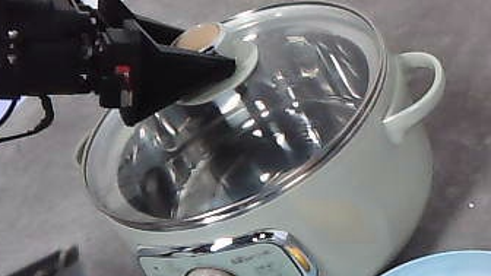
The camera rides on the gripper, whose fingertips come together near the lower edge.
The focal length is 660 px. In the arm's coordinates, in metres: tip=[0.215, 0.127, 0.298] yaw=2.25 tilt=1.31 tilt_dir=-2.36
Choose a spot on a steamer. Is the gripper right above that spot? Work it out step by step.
Steamer: at (320, 184)
Spot straight below the gripper: below the image
Error right in the image ≈ -0.052 m
Error up in the image ≈ 0.213 m
Image right, in the arm's axes = (cos(yaw), sin(yaw)) = (cos(2.25), sin(2.25)) = (-0.628, 0.778)
Image up, in the arm's axes = (-sin(yaw), cos(yaw)) = (-0.778, -0.628)
Move = error right × image right + error up × image up = -0.052 × (-0.628, 0.778) + 0.213 × (-0.778, -0.628) = (-0.133, -0.174) m
New position = tip + move = (0.215, 0.127) + (-0.133, -0.174) = (0.082, -0.047) m
Distance to move = √((-0.133)² + (-0.174)²) = 0.219 m
Lined up (within 0.02 m)? 0.219 ≥ 0.02, so no
